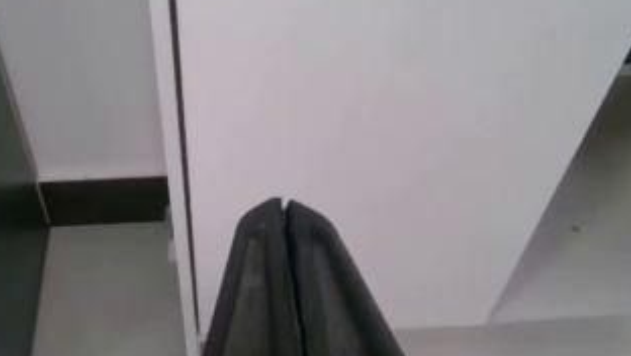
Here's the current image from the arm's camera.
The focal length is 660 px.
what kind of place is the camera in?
It looks like an indoor space with pale walls and furniture-like panels.
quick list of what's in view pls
A big flat white panel, dark gripper fingers, a dark strip low on a pale wall, a dark vertical surface at the left, and a pale recess at the right.
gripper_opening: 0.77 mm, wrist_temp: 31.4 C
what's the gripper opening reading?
0.77 mm
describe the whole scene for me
Dark gripper fingers point up from the bottom of the view, close together, in front of a large plain white panel. To the left there's a pale wall with a dark strip along its base and a dark surface at the edge. On the right, past the panel's slanted edge, is a pale recessed area with a small dark spot.
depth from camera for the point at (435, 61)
378 mm
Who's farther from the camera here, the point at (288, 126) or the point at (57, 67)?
the point at (57, 67)
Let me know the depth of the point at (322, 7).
345 mm
